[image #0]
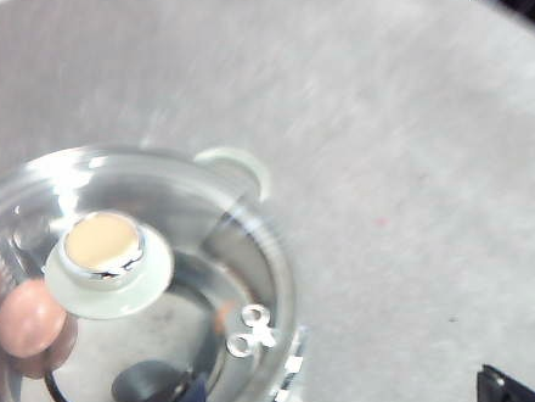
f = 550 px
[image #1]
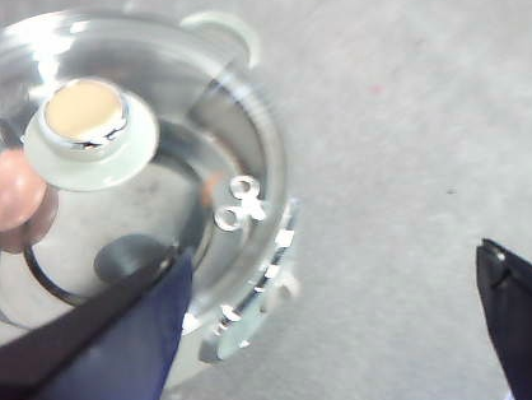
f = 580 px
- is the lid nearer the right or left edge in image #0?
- left
